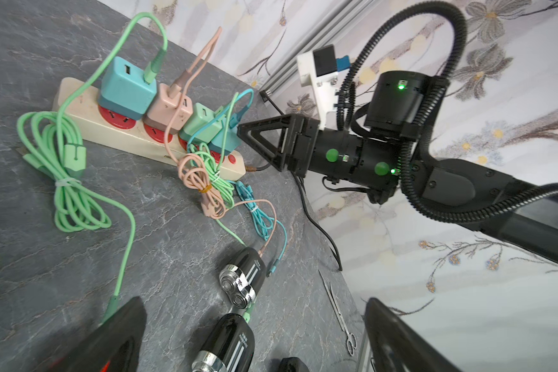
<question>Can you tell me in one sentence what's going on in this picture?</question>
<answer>A black robotic arm with a gripper reaches over a grey surface where colourful chargers with coiled cables are plugged in, in front of a pale wall with a floral pattern.</answer>
<question>Are my fingertips within 13 inches of the power strip at (95, 128)?</question>
<answer>Yes</answer>
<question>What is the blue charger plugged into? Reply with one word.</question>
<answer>Powerstrip</answer>
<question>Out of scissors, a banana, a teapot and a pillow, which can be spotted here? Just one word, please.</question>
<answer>Scissors</answer>
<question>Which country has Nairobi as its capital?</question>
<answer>Kenya</answer>
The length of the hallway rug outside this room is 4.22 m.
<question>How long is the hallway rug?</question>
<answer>4.22 m</answer>
